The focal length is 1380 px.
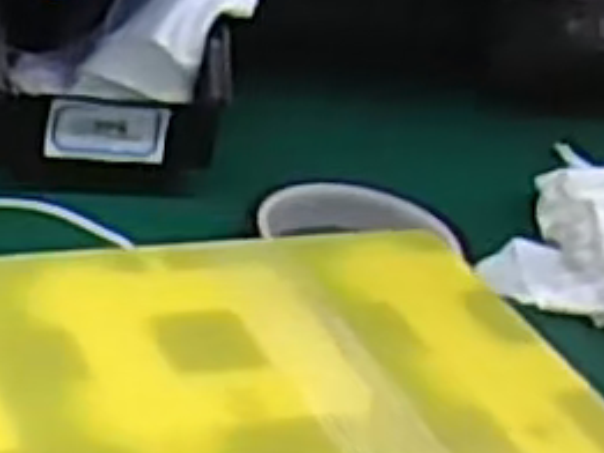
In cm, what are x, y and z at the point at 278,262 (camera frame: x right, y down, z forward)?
(-0.5, 0.8, 29.7)

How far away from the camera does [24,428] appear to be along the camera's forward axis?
233 mm

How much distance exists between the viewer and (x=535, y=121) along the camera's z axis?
2.452ft

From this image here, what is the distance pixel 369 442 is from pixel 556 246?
0.37m

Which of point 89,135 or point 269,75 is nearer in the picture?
point 89,135

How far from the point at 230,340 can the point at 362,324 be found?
28 millimetres

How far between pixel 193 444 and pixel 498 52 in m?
0.52

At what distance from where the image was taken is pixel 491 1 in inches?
28.44

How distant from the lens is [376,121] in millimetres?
797

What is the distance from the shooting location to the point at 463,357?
277 millimetres

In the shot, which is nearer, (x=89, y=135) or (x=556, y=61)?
(x=89, y=135)

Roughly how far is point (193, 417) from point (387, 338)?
4.9 centimetres

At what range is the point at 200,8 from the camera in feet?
1.97

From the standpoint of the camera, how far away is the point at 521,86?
739mm

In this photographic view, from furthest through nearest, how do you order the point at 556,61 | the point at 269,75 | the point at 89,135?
1. the point at 269,75
2. the point at 556,61
3. the point at 89,135

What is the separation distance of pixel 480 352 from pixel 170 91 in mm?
351

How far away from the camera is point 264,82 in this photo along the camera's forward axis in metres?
0.84

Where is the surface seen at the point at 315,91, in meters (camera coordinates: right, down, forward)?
(0.008, -0.080, 0.822)

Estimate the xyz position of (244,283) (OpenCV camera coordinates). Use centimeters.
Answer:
(-1.2, 1.2, 28.6)

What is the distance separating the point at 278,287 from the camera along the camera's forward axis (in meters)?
0.29

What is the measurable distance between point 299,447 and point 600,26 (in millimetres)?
518

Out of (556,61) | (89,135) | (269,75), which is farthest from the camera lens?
(269,75)
